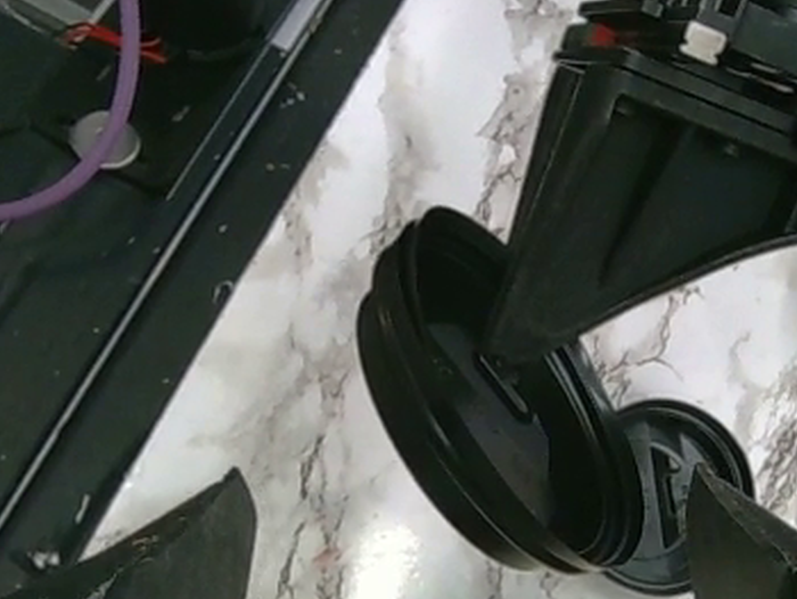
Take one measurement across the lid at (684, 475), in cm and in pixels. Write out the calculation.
Physical span ≈ 9.0 cm
Endpoints: (674, 593), (690, 407)
Apparent span = sqrt((690 - 674)^2 + (593 - 407)^2) = 187 px
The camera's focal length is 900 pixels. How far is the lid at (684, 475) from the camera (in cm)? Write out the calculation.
Depth = focal length * physical span / apparent span = 900 * 9.0 / 187 = 43.3 cm
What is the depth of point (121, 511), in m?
0.377
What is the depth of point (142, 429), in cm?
39.2
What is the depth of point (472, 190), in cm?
48.4
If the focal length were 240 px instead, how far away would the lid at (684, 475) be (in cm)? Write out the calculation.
Depth = focal length * physical span / apparent span = 240 * 9.0 / 187 = 11.6 cm
